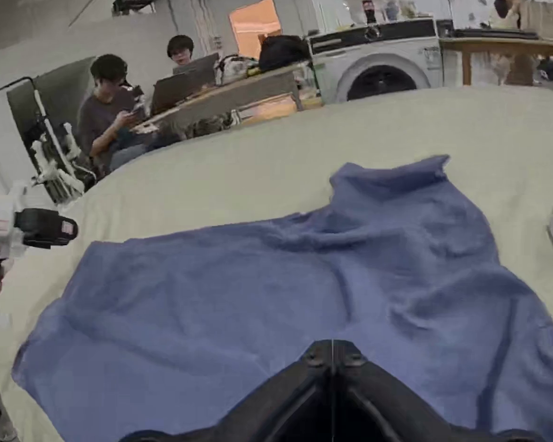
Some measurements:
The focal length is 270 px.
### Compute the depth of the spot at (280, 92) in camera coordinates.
approximately 1222 millimeters

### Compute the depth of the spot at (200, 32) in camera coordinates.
approximately 4995 millimeters

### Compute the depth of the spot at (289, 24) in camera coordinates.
approximately 4926 millimeters

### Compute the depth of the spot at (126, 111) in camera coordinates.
approximately 1559 millimeters

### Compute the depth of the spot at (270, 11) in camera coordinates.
approximately 4847 millimeters

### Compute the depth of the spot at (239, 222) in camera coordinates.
approximately 351 millimeters

